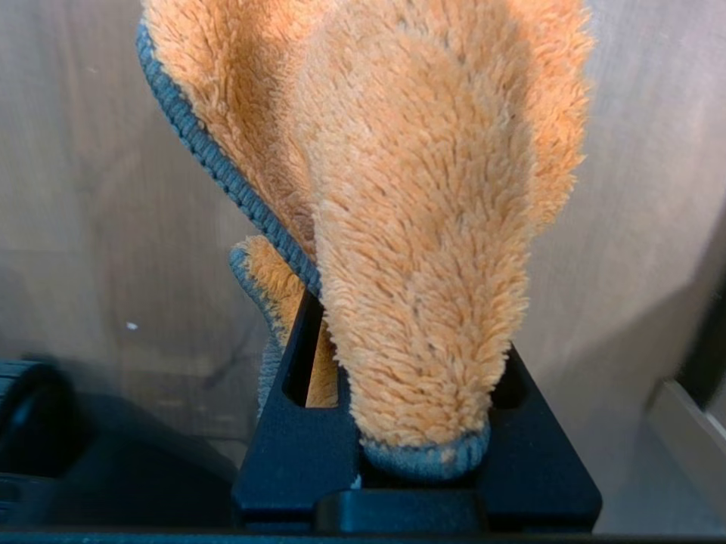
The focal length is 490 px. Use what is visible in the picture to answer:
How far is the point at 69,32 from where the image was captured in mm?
379

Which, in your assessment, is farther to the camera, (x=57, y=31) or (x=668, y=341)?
(x=668, y=341)

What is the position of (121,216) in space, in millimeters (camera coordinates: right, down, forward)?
(-231, -53, 449)

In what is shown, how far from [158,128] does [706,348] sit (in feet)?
1.940

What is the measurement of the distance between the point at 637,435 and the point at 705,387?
0.129 meters

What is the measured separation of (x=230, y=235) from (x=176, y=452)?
0.996ft

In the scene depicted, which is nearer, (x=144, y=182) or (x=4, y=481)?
(x=4, y=481)

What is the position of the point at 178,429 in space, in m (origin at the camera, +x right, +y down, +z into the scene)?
(-0.221, 0.187, 0.567)

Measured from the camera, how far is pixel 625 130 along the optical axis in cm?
43.5

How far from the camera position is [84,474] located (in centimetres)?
43.7

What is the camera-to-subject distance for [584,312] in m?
0.520

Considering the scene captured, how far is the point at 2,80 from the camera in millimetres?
392

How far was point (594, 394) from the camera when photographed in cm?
57.4

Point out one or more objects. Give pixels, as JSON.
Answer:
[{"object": "cloth", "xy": [422, 190]}]

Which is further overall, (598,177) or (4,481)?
(598,177)

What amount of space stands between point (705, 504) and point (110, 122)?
87.6cm

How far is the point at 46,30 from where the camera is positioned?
1.239ft

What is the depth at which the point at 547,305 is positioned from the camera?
0.512 m
